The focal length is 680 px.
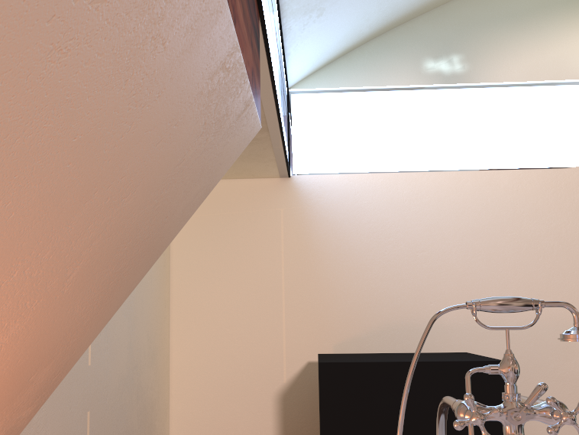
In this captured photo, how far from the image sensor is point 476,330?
429cm

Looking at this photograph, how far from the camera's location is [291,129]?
4.60 m

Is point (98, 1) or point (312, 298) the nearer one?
point (98, 1)

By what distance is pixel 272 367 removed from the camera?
431 centimetres

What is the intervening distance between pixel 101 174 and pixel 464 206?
11.5 feet

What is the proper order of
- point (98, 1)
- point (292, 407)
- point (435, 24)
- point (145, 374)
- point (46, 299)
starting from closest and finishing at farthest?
point (98, 1) < point (46, 299) < point (145, 374) < point (292, 407) < point (435, 24)

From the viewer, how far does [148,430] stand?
12.3 feet

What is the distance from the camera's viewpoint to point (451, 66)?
4.63 metres

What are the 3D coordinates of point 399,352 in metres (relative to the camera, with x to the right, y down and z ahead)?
(0.70, 0.86, 4.29)

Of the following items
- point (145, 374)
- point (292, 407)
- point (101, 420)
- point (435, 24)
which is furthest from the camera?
point (435, 24)

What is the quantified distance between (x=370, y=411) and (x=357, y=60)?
8.14 feet

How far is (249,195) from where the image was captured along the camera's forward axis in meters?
4.49

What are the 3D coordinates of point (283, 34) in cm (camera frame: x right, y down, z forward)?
(-4, -101, 379)

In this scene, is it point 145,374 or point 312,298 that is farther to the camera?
point 312,298

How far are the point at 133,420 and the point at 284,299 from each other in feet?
4.31

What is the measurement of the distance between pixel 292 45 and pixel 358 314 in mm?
1713

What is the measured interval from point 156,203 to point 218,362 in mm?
2853

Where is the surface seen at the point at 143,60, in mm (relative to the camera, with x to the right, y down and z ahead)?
(-239, -255, 1110)

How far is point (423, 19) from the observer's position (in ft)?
15.5

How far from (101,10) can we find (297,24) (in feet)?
9.81

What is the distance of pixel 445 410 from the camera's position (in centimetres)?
153

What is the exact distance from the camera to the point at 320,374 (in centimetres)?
320

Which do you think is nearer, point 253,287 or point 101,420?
point 101,420
